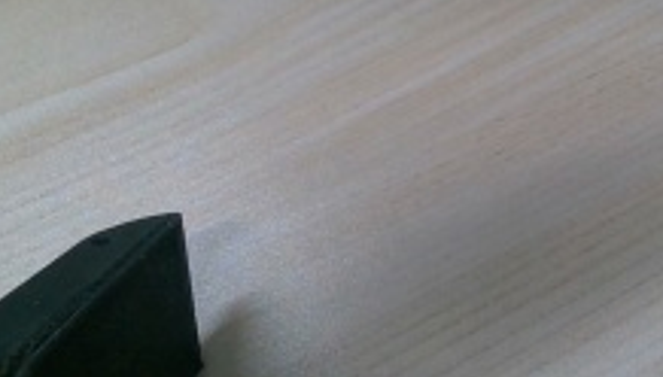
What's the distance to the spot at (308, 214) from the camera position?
Roughly 11 centimeters.
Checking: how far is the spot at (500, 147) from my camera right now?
It's roughly 11 centimeters from the lens.
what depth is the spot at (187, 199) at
Looks like 12 centimeters.
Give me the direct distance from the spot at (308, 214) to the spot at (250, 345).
Around 2 centimeters.
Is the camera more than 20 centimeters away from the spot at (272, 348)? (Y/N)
N
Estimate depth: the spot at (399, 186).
Close to 11 centimeters.
